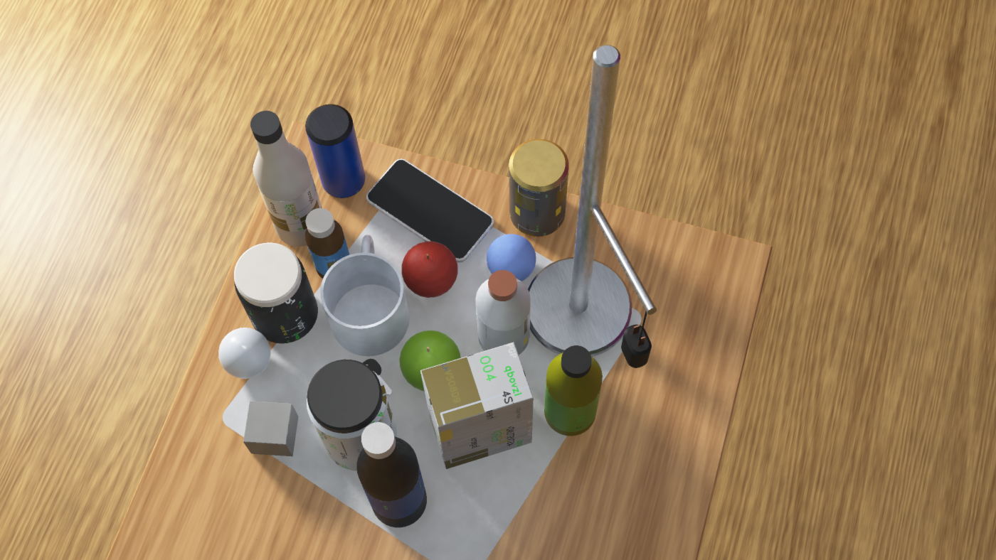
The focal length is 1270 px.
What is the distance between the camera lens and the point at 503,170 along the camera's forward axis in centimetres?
223.9

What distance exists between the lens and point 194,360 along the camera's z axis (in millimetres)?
1441

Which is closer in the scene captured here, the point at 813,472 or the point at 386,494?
the point at 386,494

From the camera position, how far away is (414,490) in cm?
126.6

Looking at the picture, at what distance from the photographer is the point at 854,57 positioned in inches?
91.52

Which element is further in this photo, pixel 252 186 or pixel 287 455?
pixel 252 186

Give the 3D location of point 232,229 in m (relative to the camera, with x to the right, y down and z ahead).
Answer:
(-0.458, -0.088, 2.200)

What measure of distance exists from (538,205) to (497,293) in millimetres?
155

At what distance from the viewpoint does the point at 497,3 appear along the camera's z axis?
2383 mm

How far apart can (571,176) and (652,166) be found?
0.469 feet

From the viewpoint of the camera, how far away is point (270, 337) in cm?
142.6

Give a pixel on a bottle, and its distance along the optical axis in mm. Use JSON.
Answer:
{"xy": [324, 240], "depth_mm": 1391}

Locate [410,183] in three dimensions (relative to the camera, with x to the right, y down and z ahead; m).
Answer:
(-0.105, -0.115, 1.519)

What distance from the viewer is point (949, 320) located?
6.933ft

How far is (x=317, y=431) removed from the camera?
1.294m

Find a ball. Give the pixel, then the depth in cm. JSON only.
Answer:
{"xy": [511, 256], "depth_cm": 142.6}

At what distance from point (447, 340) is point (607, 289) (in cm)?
19.9

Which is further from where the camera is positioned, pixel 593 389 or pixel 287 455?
pixel 287 455

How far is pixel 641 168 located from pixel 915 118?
0.502m
